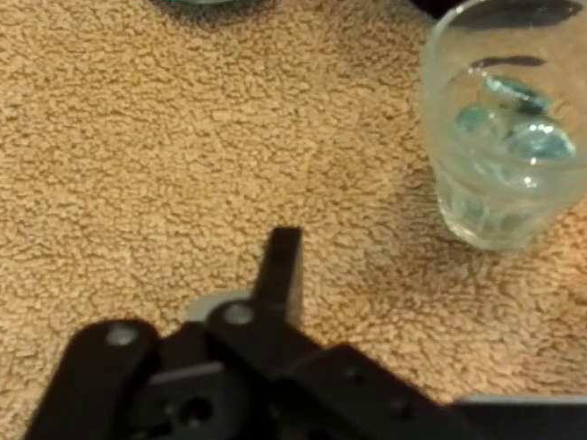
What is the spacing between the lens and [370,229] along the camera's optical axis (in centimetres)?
19.3

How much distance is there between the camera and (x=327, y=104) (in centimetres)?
21.3

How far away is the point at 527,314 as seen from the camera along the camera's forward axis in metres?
0.179

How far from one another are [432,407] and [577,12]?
108 millimetres

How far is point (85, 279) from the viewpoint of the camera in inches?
7.82

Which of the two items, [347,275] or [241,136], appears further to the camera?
[241,136]

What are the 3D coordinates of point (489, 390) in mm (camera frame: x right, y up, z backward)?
(52, -45, -171)

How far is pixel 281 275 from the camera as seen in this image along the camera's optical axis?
0.436ft

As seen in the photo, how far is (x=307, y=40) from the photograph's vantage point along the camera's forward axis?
0.727 feet

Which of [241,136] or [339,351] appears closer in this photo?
[339,351]

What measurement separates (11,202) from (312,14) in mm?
115

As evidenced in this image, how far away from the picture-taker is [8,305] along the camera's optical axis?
0.198 metres

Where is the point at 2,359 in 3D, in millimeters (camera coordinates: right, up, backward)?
(-80, -38, -192)

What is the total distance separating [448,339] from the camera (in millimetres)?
175

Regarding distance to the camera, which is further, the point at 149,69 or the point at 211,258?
the point at 149,69

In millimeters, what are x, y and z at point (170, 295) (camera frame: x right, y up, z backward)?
(-35, -21, -193)

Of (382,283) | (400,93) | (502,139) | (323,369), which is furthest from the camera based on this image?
(400,93)

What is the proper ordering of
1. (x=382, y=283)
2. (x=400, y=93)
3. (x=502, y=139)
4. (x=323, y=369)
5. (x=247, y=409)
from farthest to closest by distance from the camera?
(x=400, y=93) > (x=382, y=283) > (x=502, y=139) > (x=247, y=409) > (x=323, y=369)

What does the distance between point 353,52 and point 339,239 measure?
0.223 ft

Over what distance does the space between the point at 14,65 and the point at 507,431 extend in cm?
20.6

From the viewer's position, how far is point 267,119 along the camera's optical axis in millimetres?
214

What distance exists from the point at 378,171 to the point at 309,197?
23mm
